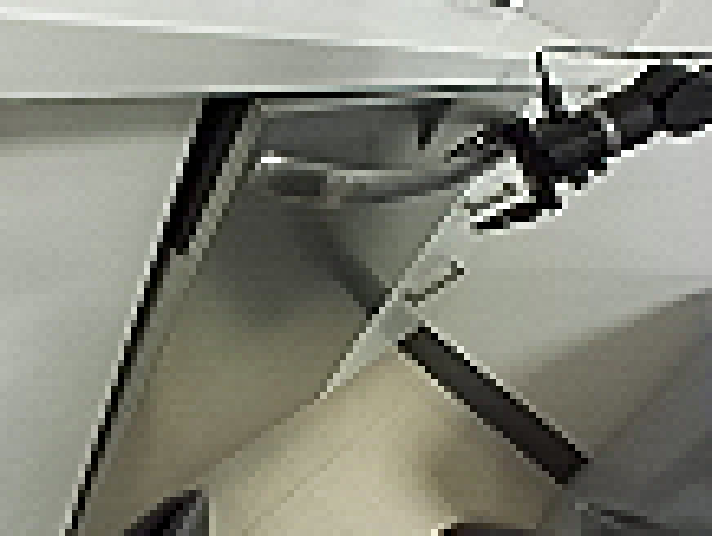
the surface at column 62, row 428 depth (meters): 0.529
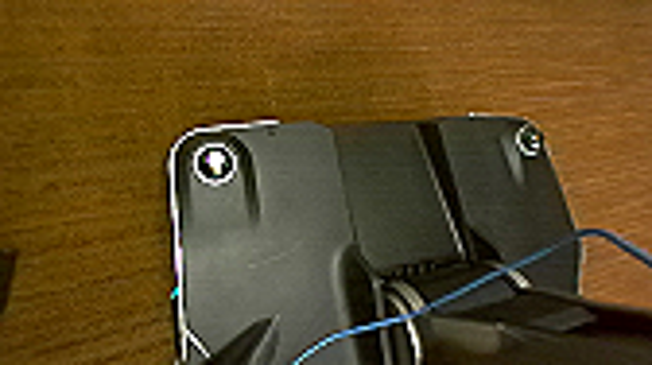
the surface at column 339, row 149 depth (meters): 0.574
